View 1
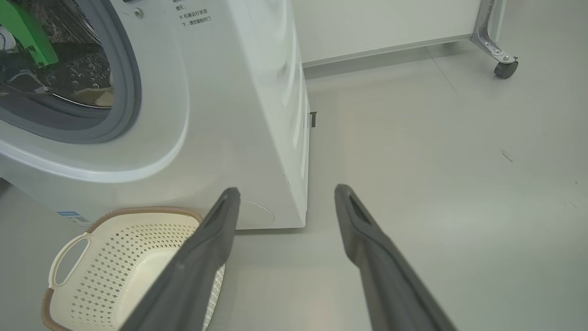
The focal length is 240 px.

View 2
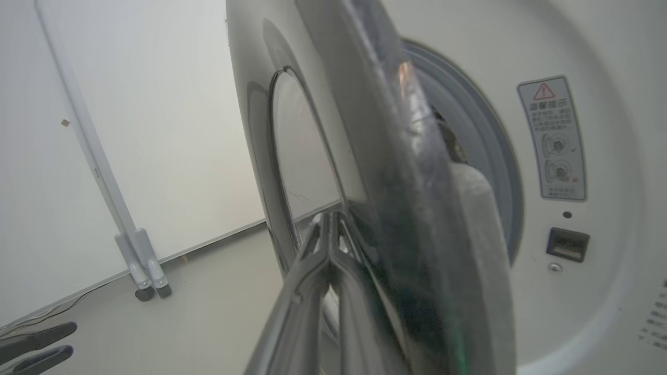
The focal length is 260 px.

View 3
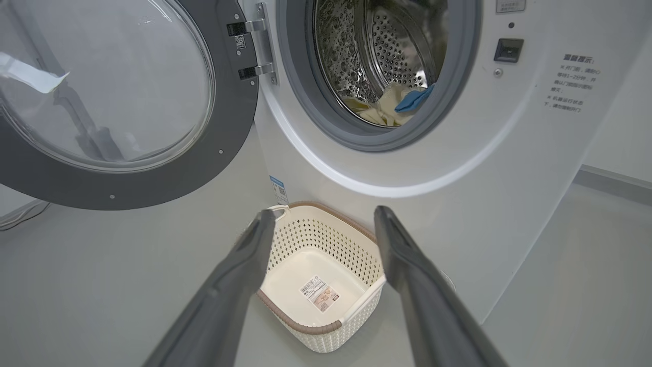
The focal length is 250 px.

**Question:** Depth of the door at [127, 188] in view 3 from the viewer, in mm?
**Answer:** ~474 mm.

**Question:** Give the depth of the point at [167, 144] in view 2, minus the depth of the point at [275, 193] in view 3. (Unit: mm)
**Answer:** 246 mm.

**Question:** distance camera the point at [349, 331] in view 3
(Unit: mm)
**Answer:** ~445 mm.

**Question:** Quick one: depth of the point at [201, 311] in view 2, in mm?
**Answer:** ~923 mm.

